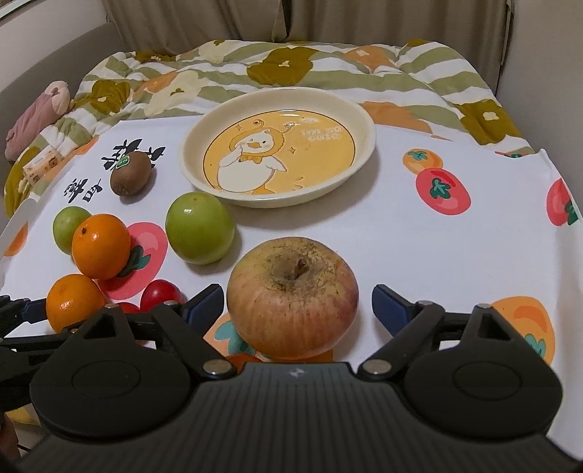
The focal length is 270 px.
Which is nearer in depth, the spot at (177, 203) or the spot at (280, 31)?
the spot at (177, 203)
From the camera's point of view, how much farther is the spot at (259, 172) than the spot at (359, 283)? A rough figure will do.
0.07 meters
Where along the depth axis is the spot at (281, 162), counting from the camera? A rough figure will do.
0.27 meters
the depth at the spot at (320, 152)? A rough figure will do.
0.27 meters
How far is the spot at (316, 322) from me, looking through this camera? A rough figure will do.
0.12 meters
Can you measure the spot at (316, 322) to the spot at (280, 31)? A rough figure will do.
1.26 meters
